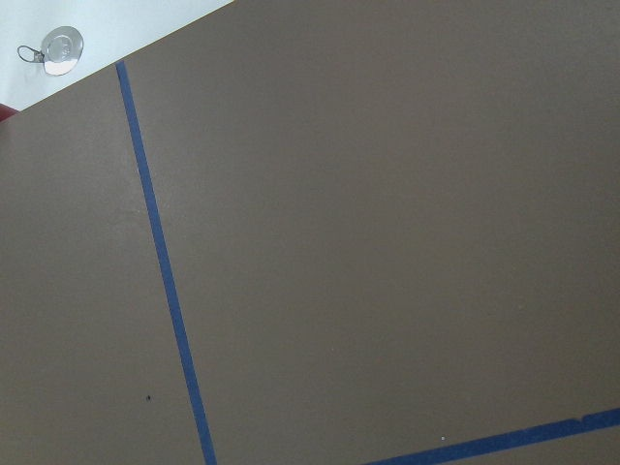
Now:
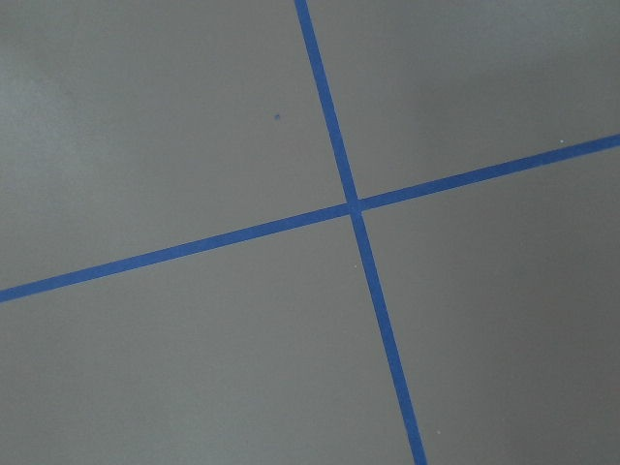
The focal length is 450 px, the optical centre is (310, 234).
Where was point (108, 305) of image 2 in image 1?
out of view
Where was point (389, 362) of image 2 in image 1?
out of view
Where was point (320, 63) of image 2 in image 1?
[188, 339]
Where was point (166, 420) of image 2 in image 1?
out of view
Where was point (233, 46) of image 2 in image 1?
[114, 322]
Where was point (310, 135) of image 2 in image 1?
[181, 415]
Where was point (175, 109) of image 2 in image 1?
[68, 384]
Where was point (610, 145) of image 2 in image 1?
[508, 443]
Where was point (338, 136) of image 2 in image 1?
[206, 417]
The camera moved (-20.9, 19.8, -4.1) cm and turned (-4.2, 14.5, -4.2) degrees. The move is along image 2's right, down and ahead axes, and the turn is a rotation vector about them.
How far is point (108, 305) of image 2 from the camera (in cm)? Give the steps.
Same point in image 1: out of view, so can't triangulate
Depth by eye ≈ 38.6 cm
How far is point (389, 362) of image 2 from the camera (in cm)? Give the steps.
Same point in image 1: out of view, so can't triangulate
Depth by eye ≈ 37.7 cm
